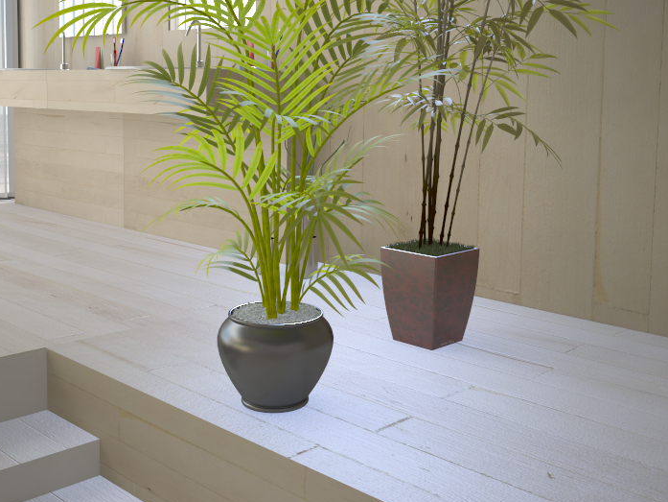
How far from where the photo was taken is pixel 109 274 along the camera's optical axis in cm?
323

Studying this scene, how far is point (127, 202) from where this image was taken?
424 cm

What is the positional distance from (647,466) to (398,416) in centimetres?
52

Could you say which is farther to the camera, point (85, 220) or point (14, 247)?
point (85, 220)

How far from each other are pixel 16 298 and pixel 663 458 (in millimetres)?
2081

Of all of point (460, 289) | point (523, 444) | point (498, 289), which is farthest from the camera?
point (498, 289)

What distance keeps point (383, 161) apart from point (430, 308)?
1.02 metres

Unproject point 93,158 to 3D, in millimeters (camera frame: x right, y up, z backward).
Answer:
(-1255, 481, -4434)

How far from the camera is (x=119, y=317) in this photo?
2648 mm

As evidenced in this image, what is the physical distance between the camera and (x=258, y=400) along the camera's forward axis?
1869 millimetres

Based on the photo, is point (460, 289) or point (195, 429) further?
point (460, 289)

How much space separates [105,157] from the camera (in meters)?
4.34

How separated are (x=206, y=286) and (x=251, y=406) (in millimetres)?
1224

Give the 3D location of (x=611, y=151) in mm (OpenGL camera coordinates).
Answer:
(846, 302, -2547)

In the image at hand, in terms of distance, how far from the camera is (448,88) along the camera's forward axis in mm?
2945

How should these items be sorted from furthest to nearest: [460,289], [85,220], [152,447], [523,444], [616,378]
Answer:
[85,220], [460,289], [616,378], [152,447], [523,444]

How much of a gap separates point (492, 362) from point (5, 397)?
4.18 feet

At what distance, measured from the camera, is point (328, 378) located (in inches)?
83.3

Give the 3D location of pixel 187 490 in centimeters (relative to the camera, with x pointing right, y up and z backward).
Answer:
(-32, -52, -193)

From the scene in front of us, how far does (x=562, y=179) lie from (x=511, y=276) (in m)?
0.39

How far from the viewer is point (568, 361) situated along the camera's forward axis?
227 cm

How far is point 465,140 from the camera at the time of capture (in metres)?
2.92

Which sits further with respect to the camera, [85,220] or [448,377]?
[85,220]
